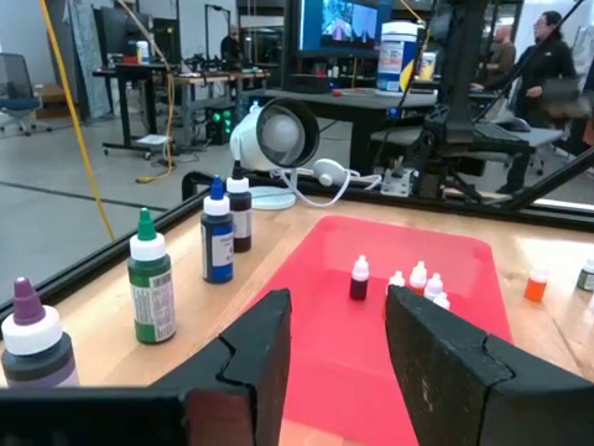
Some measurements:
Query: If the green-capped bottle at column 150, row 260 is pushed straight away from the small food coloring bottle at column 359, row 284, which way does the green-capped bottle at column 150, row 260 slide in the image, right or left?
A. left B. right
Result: A
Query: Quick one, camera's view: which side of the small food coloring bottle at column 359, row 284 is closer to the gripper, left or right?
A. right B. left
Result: B
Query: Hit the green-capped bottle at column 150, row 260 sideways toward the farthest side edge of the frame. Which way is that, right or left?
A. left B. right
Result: B
